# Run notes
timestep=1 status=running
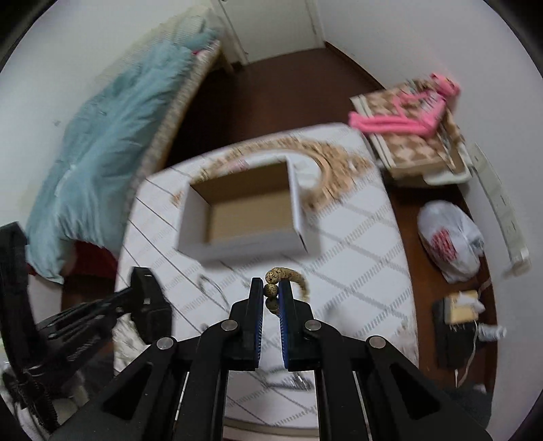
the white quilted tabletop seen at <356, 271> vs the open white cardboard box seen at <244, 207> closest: The white quilted tabletop
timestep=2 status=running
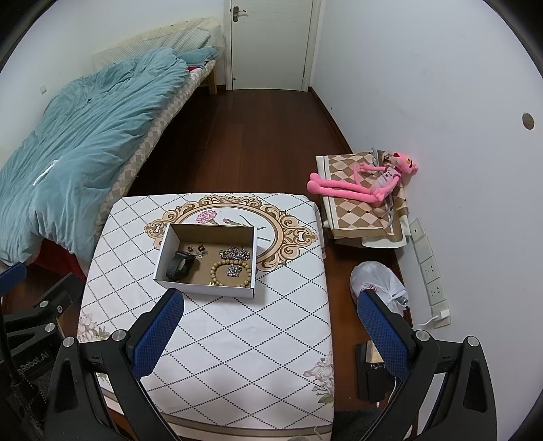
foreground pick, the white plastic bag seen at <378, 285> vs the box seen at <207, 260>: The box
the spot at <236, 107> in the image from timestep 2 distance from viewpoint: 1.704m
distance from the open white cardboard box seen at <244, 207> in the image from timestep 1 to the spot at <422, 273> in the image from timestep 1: 0.658m
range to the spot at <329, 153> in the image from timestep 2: 1.369m
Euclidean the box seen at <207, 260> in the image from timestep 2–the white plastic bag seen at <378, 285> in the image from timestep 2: 0.638m
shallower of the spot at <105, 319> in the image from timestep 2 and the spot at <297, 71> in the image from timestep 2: The spot at <105, 319> in the image from timestep 2
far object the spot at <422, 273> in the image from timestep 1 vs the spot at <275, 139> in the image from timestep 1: The spot at <422, 273> in the image from timestep 1
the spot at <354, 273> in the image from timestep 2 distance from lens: 0.832m
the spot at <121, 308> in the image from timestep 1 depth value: 0.140m
